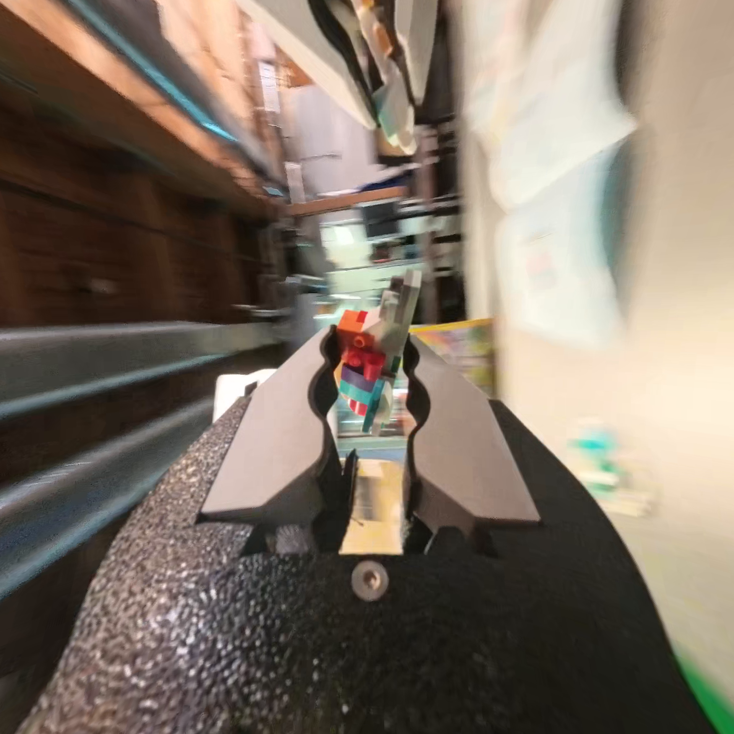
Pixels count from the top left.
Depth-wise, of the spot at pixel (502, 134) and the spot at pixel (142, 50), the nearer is the spot at pixel (502, 134).
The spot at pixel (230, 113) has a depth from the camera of 340 cm.
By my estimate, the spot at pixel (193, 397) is 338 cm from the camera.
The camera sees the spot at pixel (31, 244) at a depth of 218 cm.
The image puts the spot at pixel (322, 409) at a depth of 11 cm.
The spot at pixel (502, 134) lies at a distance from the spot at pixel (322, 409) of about 42 cm.
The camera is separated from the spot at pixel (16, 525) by 139 cm.
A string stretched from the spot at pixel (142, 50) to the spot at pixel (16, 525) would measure 317 cm.
